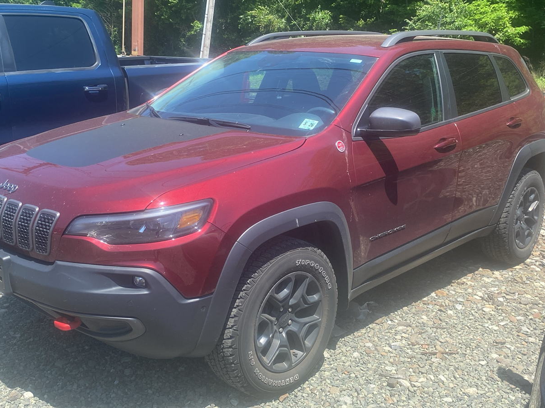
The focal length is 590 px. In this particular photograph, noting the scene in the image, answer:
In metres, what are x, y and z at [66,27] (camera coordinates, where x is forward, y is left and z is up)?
(5.68, 2.01, 1.73)

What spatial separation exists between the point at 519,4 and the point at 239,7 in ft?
44.9

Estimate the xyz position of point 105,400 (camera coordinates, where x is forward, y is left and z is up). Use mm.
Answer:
(2845, 817, -959)

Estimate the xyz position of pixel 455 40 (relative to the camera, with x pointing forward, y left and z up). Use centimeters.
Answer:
(420, -129, 116)

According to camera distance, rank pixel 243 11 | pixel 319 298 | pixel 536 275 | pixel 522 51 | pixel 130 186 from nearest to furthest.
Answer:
pixel 130 186
pixel 319 298
pixel 536 275
pixel 522 51
pixel 243 11

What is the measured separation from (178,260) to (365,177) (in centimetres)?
122

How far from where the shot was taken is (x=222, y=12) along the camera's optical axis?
3093cm

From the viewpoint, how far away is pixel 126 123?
3523 millimetres

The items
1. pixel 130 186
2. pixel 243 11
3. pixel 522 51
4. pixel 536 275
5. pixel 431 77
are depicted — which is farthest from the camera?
pixel 243 11

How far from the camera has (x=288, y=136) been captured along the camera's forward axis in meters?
3.07

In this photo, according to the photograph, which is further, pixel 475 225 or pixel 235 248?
pixel 475 225

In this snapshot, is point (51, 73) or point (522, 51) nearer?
point (51, 73)

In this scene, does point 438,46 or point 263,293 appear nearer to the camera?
point 263,293

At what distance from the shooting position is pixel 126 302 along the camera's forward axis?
2.35 metres

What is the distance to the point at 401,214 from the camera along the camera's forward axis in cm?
341

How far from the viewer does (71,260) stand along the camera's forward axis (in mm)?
2405

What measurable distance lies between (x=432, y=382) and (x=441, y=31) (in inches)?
89.0

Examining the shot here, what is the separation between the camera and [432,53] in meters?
3.82

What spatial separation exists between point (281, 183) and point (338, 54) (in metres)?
1.27

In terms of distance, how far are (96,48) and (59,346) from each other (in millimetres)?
3471

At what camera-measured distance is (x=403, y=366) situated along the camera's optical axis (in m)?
3.30

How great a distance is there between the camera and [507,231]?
14.7 ft

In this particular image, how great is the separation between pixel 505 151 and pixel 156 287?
2.94 metres
